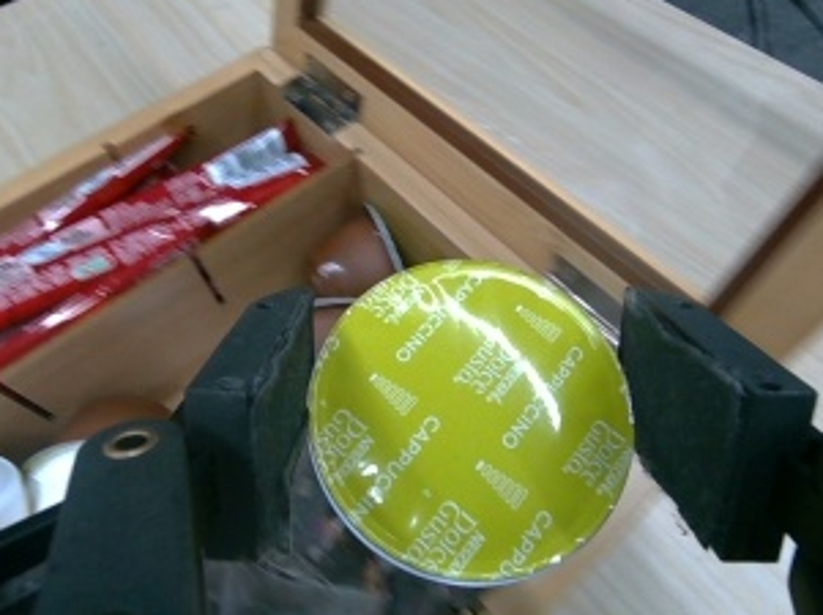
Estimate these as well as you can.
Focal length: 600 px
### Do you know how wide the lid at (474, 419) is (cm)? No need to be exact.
4 centimetres

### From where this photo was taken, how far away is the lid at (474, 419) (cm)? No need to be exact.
8 centimetres

